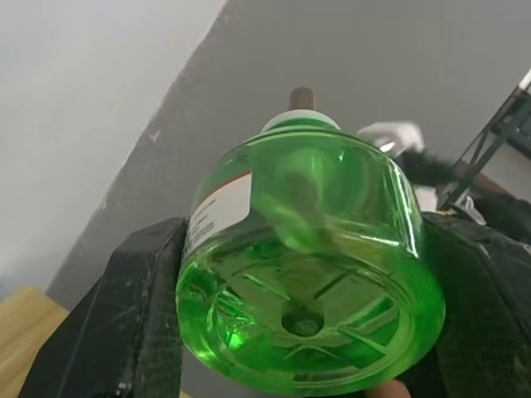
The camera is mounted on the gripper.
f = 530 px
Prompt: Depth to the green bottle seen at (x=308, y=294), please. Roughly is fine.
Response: 8 cm

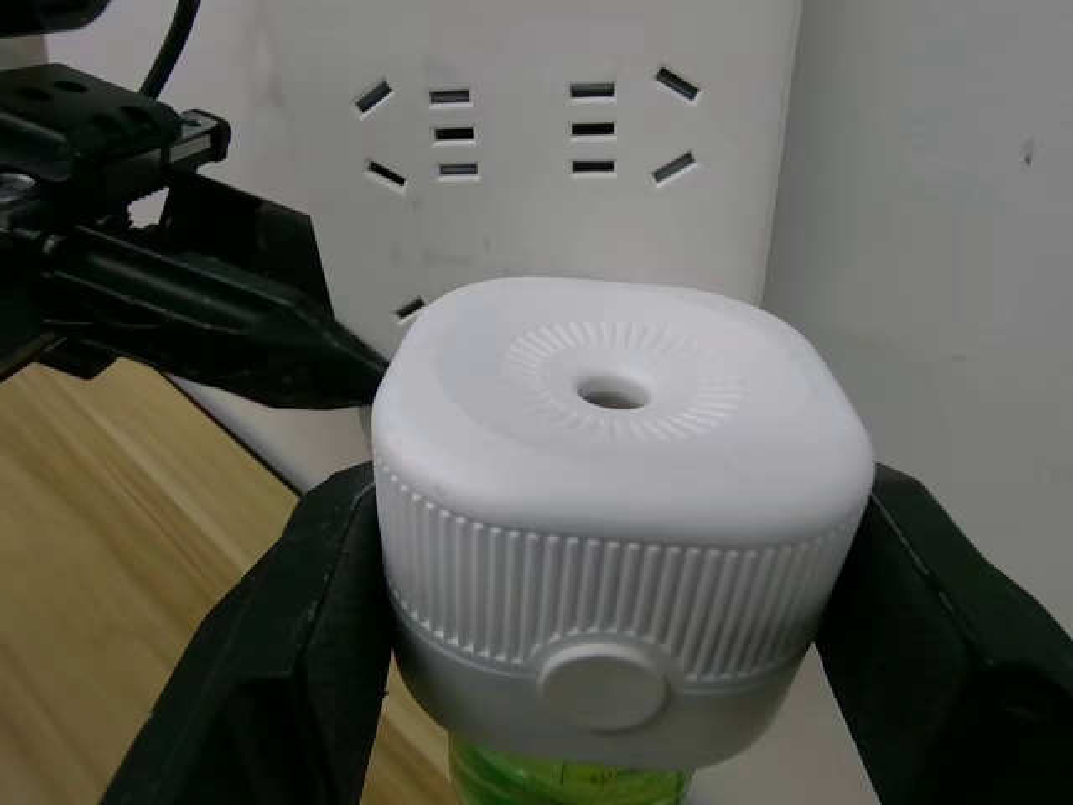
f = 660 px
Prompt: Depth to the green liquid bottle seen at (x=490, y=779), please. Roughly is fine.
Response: 9 cm

